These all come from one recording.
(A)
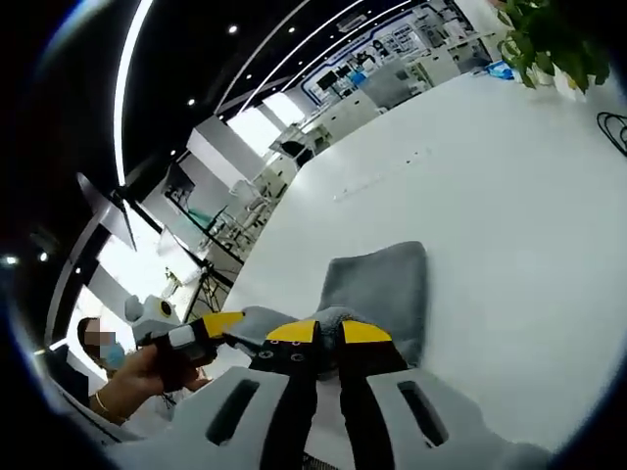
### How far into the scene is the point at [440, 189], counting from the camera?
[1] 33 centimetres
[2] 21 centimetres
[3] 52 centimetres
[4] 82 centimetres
1

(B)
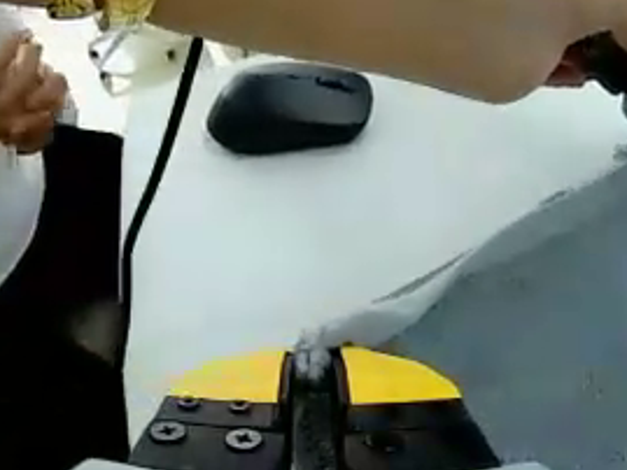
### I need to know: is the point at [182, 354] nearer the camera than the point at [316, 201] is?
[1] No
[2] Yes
2

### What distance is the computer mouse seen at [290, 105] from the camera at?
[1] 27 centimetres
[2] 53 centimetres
1

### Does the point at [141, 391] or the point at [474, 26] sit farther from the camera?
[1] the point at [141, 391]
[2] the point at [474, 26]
1

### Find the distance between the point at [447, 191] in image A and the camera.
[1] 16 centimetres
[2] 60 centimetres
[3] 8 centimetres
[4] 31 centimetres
4

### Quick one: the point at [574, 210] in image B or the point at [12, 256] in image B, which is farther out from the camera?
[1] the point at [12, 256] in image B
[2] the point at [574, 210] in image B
1

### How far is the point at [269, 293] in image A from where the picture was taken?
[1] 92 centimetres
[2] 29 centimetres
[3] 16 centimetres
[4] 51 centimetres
4

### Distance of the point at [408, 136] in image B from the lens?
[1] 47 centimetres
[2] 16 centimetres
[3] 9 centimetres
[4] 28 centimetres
4

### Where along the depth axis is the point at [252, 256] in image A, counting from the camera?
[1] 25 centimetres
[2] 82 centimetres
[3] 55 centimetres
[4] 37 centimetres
2

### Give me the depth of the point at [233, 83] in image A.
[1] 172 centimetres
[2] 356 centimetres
2

